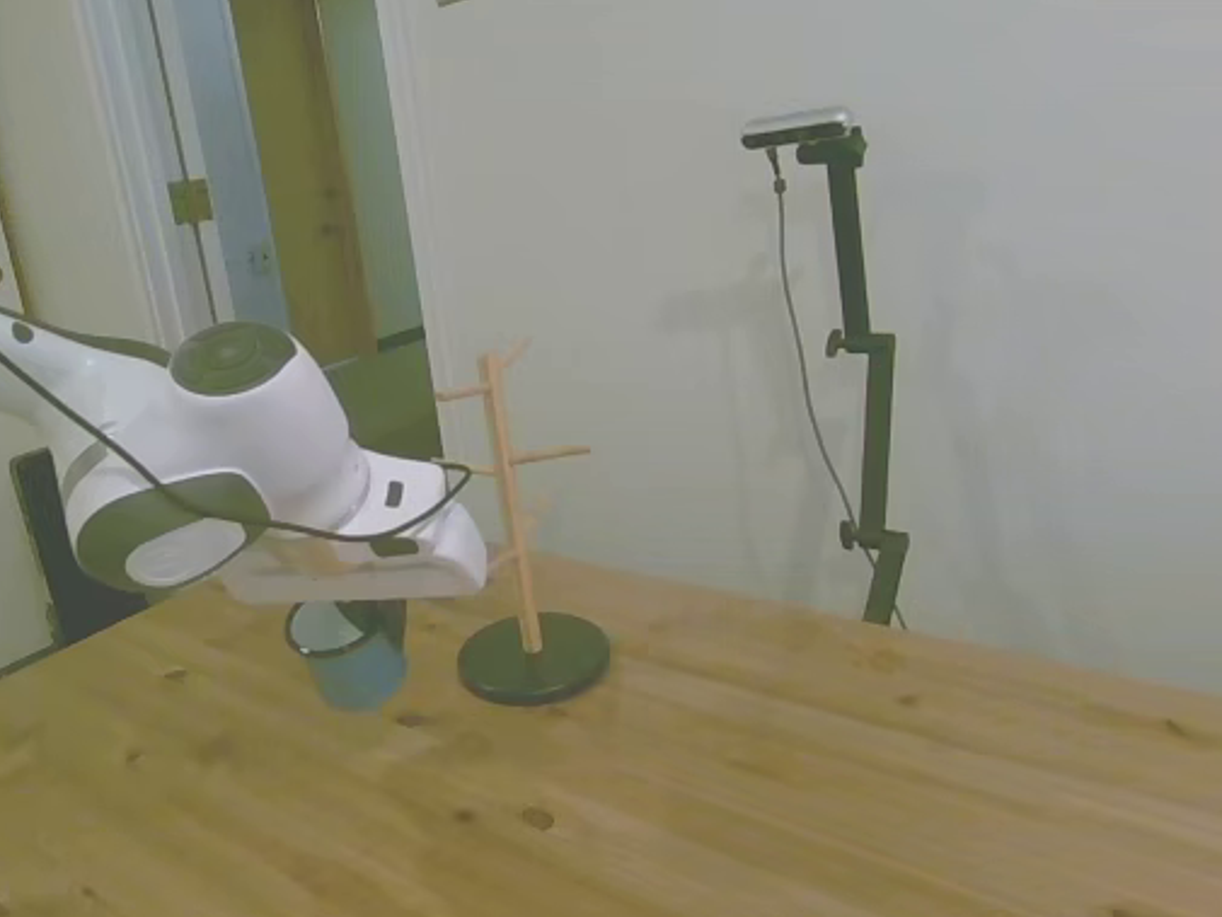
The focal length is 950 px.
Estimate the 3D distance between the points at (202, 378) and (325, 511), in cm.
12.4
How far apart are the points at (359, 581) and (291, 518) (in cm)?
11.4
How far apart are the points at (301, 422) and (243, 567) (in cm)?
18.8
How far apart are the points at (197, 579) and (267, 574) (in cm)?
13.5
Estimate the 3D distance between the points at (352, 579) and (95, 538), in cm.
20.7
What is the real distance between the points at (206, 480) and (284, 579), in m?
0.18
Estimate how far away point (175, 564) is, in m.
0.56
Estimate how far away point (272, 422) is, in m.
0.55
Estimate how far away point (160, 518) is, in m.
0.54
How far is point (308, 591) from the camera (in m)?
0.71
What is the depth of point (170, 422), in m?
0.54
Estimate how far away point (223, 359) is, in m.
0.55
